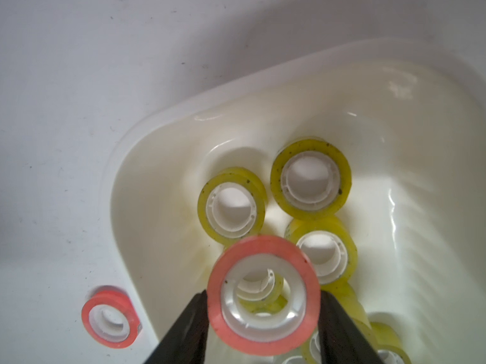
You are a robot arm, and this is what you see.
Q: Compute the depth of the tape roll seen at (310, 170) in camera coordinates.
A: About 136 mm.
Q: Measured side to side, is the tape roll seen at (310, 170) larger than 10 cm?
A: No
